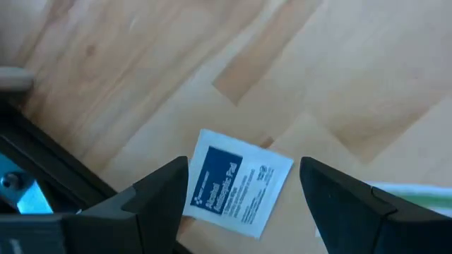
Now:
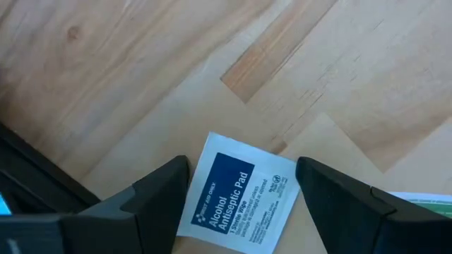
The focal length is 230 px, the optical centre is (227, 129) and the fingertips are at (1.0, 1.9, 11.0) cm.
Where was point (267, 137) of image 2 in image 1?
[256, 133]
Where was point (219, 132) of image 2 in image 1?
[212, 128]
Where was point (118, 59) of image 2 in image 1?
[127, 71]
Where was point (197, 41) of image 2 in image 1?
[192, 54]
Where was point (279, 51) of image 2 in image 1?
[263, 58]
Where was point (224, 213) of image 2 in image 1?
[218, 197]
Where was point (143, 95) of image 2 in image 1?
[149, 99]
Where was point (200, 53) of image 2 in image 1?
[194, 63]
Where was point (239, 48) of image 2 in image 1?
[228, 57]
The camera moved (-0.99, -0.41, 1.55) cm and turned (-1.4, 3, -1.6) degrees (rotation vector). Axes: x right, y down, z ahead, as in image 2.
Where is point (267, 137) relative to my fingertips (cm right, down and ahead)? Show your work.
Match in image 1: (256, 133)
Lens distortion: small
Without the rotation = (256, 133) rotated by (1.4, -3, 1.6) degrees = (244, 128)
Shift in x = 244 − 267 = -23 px
Pixels from centre = 244 − 227 = 17 px
Depth = (focal length × move right − pixels from centre × move ahead) ÷ shift = (230 × (-0.99) − 17 × 1.55) ÷ (-23) = (-227.7 − 26.35) ÷ (-23) = -254.05 ÷ (-23) = 11.0 cm
Right of the camera = (x − centre x) × depth ÷ focal length = (267 − 227) × 11.0 ÷ 230 = 1.9 cm
Down from the camera = (y − centre y) × depth ÷ focal length = (137 − 129) × 11.0 ÷ 230 = 0.4 cm
Offset = (right, down, depth) − fingertips = (1.9, 0.4, 11.0) − (1.0, 1.9, 11.0) = (0.9, -1.5, 0.0) cm
Between the fingers? maybe
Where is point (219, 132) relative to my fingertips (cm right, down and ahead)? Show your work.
Match in image 1: (212, 128)
Lens distortion: small
Without the rotation = (212, 128) rotated by (1.4, -3, 1.6) degrees = (200, 122)
Shift in x = 200 − 219 = -19 px
Pixels from centre = 200 − 227 = -27 px
Depth = (focal length × move right − pixels from centre × move ahead) ÷ shift = (230 × (-0.99) − (-27) × 1.55) ÷ (-19) = (-227.7 − (-41.85)) ÷ (-19) = -185.85 ÷ (-19) = 9.8 cm
Right of the camera = (x − centre x) × depth ÷ focal length = (219 − 227) × 9.8 ÷ 230 = -0.3 cm
Down from the camera = (y − centre y) × depth ÷ focal length = (132 − 129) × 9.8 ÷ 230 = 0.1 cm
Offset = (right, down, depth) − fingertips = (-0.3, 0.1, 9.8) − (1.0, 1.9, 11.0) = (-1.3, -1.8, -1.2) cm
Between the fingers? no
